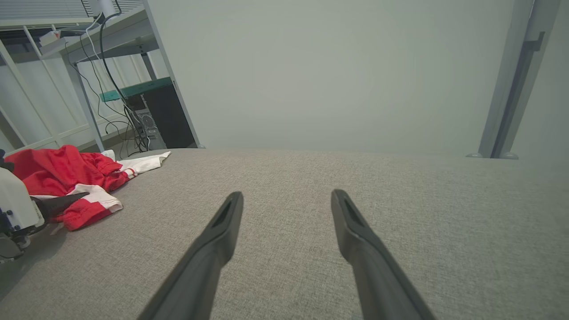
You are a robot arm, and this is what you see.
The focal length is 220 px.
### From where this photo was taken, how far away is the point at [476, 116] (millimeters)? Number only.
500

### Distance, the point at [303, 262] to the point at [462, 205] (millimeters)? Number only.
168

### Looking at this photo, is the point at [271, 204] farther from the camera than the point at [303, 262]?
yes

### Distance of the point at [317, 70] from the lens (millimeters)? Number only.
590

### At what distance from the camera does the point at [462, 205] appear (millimeters)? Number only.
212

### Say how far the point at [476, 116] is from the point at [349, 146]. Use millimeters. Number only.
307

### Compute the depth of the point at [194, 298] in camera coordinates. Use millimeters. Number only.
60

